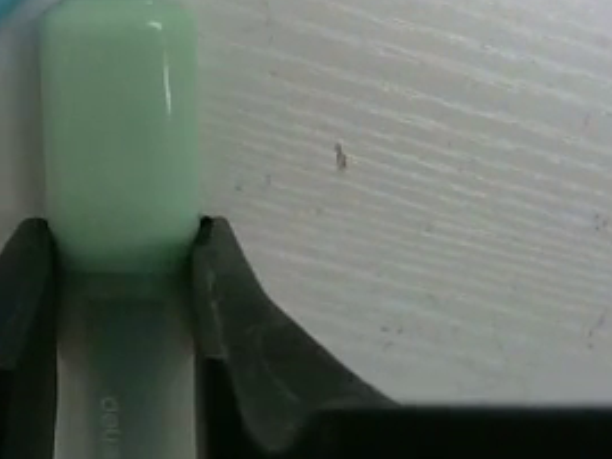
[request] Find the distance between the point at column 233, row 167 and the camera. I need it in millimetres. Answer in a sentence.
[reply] Along the camera's viewing axis, the point at column 233, row 167 is 150mm out.
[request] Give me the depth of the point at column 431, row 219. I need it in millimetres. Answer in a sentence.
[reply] From the viewpoint of this photo, the point at column 431, row 219 is 155mm away.
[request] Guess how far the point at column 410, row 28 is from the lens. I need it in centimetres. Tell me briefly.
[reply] The depth of the point at column 410, row 28 is 14.7cm.
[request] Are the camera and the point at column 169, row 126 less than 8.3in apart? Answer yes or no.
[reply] Yes.
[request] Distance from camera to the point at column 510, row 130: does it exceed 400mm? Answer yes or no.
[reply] No.
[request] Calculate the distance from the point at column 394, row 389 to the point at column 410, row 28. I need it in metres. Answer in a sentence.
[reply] The actual distance between the point at column 394, row 389 and the point at column 410, row 28 is close to 0.080m.
